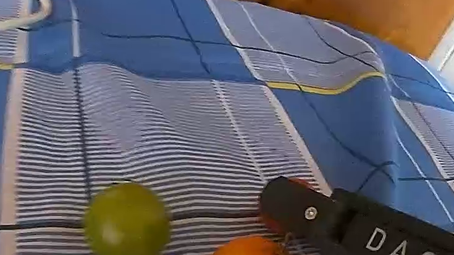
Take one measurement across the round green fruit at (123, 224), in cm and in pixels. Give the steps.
Real size ≈ 3.3 cm
Endpoints: (82, 225), (170, 223)
Size in pixels = √((170 − 82)² + (225 − 223)²) = 88 px
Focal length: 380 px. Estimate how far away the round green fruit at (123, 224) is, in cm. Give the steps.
Distance from the camera = focal length × real size ÷ size in pixels = 380 × 3.3 ÷ 88 = 14.2 cm
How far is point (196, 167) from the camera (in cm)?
19.6
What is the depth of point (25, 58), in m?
0.204
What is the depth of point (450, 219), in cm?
24.8
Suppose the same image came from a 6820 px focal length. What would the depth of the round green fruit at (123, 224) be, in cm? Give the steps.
Distance from the camera = focal length × real size ÷ size in pixels = 6820 × 3.3 ÷ 88 = 255.8 cm
